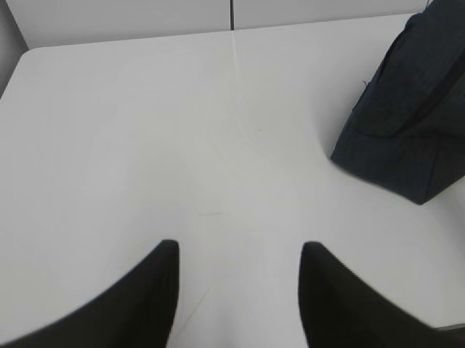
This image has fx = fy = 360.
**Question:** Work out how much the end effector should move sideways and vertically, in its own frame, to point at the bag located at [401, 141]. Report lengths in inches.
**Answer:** right: 5.7 inches, down: 0.8 inches

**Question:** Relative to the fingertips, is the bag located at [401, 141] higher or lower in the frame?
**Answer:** higher

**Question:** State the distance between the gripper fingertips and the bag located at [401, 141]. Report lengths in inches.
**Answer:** 9.8 inches

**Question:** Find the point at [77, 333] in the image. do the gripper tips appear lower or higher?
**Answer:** higher

